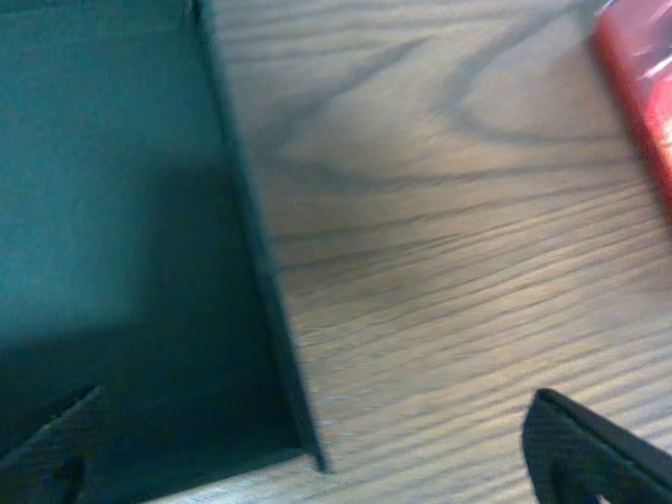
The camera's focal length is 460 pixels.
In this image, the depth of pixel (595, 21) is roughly twenty-four centimetres.
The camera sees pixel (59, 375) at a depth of sixteen centimetres.
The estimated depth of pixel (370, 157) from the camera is twenty centimetres.
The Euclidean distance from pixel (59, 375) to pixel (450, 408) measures fifteen centimetres.
